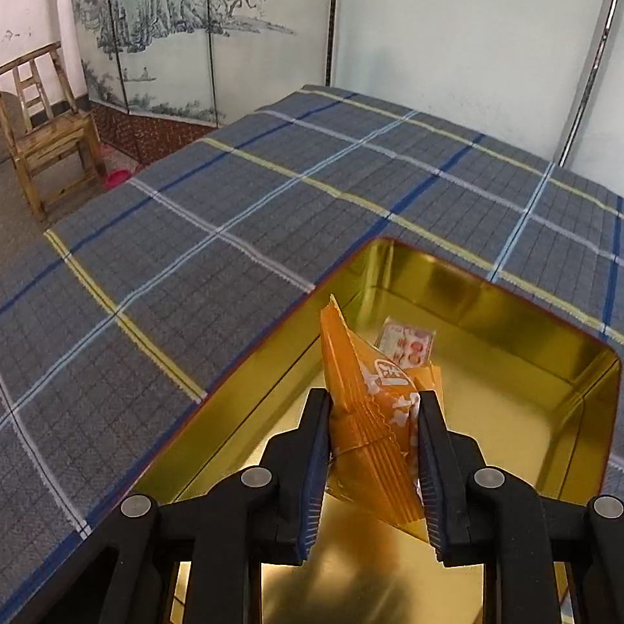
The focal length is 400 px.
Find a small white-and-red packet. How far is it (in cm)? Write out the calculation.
Position in the image: (407, 344)
Edge pixels: (378, 338), (430, 354)
Apparent span = √((430 - 378)² + (354 - 338)²) = 54 px
Real span ≈ 3.1 cm
Depth = focal length · real span / apparent span = 400 · 3.1 / 54 = 23.0 cm
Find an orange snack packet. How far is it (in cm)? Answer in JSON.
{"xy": [368, 416], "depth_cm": 10.4}
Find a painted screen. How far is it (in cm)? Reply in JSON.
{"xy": [465, 19], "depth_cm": 54.2}
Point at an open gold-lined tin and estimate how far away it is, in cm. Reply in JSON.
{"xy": [498, 312], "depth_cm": 24.2}
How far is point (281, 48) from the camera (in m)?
0.784
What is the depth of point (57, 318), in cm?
23.6
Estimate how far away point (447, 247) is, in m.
0.332
